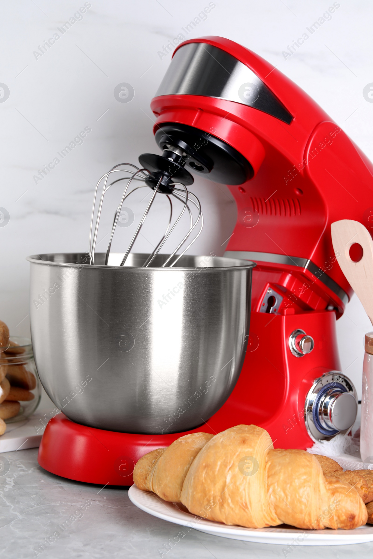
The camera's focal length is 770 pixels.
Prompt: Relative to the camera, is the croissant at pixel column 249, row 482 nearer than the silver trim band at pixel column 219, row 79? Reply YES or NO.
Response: YES

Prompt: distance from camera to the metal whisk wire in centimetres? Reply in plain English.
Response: Around 87.4 centimeters.

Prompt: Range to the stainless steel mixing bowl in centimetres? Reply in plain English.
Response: I'd say 65.3 centimeters.

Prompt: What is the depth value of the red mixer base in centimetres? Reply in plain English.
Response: That's 68.2 centimeters.

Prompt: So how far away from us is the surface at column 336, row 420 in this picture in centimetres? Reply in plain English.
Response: 74.8 centimeters from the camera.

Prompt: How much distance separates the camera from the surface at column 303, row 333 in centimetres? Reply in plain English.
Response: Close to 76.5 centimeters.

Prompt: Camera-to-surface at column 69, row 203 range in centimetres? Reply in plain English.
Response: It's roughly 95.7 centimeters from the lens.

